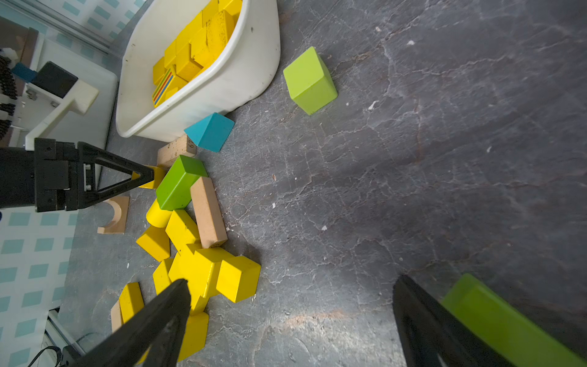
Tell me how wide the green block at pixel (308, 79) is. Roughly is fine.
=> 3 cm
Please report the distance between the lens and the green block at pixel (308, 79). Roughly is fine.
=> 16 cm
